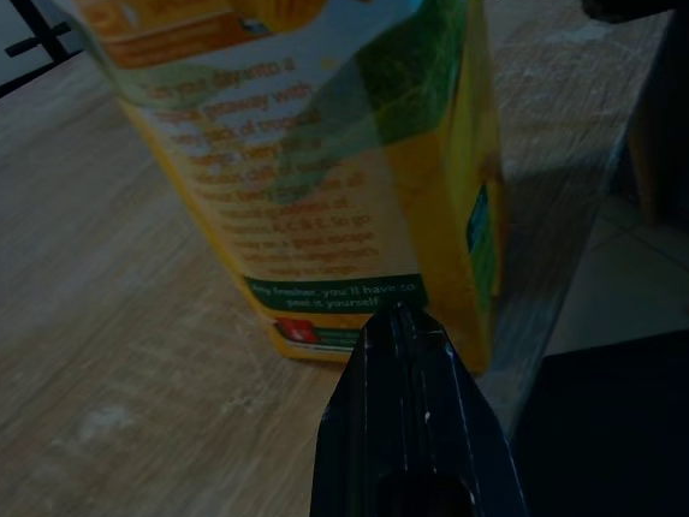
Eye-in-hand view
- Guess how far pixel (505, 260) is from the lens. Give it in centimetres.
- About 16.0 centimetres from the camera.
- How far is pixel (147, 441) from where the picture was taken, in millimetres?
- 150 millimetres from the camera.
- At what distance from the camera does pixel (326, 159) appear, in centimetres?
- Somewhere near 8.7 centimetres.
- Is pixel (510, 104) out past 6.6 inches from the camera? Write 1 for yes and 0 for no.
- 1
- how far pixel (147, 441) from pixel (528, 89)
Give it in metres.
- I'd say 0.235 metres.
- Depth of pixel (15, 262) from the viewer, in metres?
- Depth: 0.265 metres.
